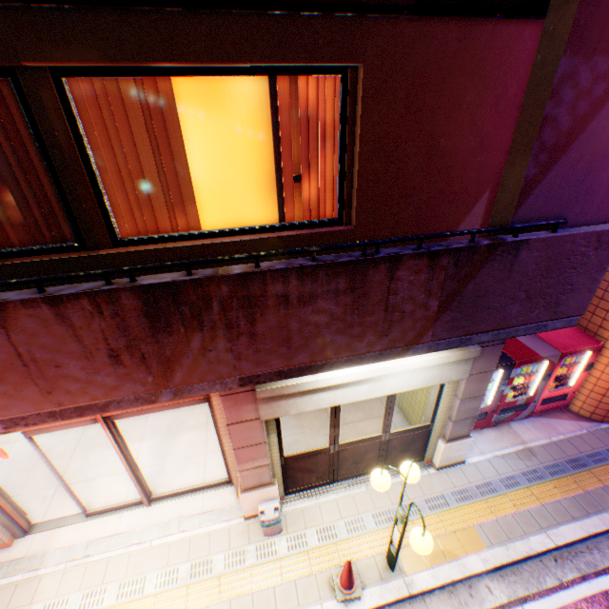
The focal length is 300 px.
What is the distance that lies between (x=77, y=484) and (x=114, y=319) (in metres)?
6.44

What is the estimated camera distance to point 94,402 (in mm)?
2699

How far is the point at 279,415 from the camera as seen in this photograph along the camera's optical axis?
15.0 ft

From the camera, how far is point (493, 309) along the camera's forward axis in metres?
3.21

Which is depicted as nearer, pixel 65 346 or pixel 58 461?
pixel 65 346

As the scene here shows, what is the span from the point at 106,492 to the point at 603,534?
9555mm

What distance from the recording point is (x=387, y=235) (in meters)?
3.99

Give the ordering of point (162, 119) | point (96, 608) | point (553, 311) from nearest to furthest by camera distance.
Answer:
point (162, 119), point (553, 311), point (96, 608)

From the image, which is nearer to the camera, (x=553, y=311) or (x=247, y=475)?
(x=553, y=311)

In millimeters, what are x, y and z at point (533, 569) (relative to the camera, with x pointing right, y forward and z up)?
(3861, 5137, -4471)

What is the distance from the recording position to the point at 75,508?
19.7 feet

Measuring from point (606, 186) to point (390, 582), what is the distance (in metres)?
6.13

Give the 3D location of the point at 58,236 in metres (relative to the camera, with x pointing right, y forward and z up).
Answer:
(-2.79, 3.45, 0.77)

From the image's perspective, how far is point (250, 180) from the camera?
153 inches

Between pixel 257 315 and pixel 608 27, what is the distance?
11.1 ft

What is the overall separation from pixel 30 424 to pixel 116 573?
4.32m

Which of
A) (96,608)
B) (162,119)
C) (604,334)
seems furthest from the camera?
(604,334)

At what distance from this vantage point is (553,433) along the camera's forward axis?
7.11 m

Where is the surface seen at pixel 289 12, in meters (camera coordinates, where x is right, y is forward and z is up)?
(-0.13, 2.67, 2.56)

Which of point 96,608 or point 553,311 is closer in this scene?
point 553,311

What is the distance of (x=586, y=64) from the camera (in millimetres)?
2305

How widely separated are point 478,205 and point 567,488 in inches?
240

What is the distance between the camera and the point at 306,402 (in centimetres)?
457
